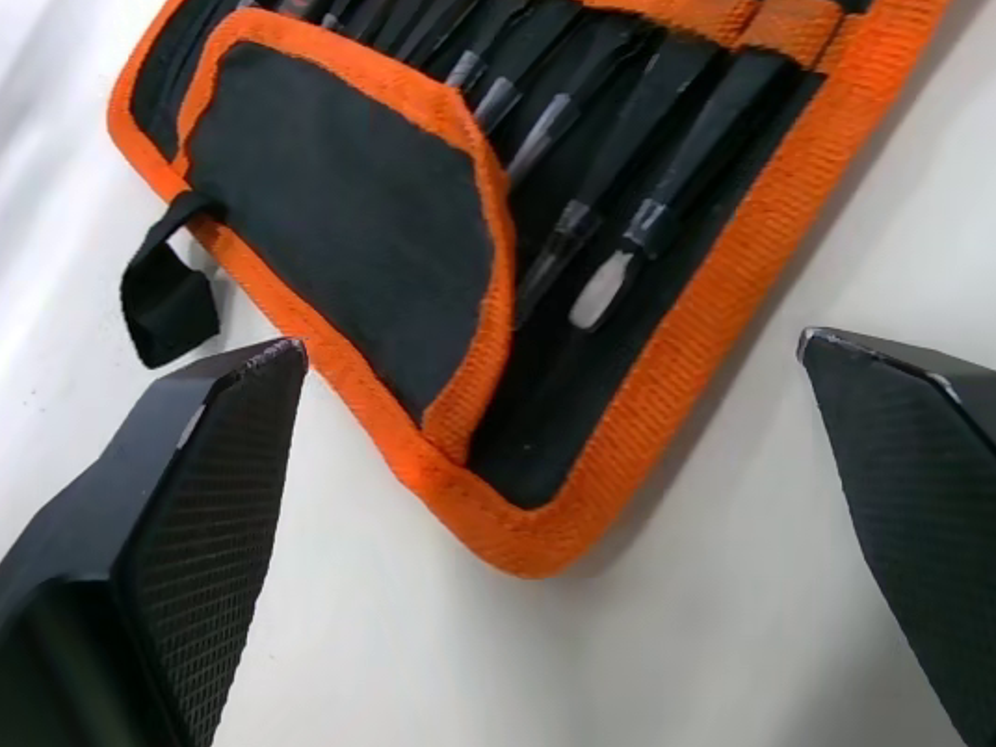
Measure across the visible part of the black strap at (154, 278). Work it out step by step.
Actual span: about 1.9 cm
Endpoints: (123, 278), (207, 280)
Span in pixels = sqrt((207 - 123)^2 + (280 - 278)^2) = 84 px
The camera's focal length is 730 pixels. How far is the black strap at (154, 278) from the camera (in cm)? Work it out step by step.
Depth = focal length * actual span / span in pixels = 730 * 1.9 / 84 = 16.5 cm
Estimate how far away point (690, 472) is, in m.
0.102
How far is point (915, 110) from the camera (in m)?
0.100
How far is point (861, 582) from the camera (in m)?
0.088
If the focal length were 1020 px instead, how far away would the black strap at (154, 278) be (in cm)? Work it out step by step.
Depth = focal length * actual span / span in pixels = 1020 * 1.9 / 84 = 23.1 cm
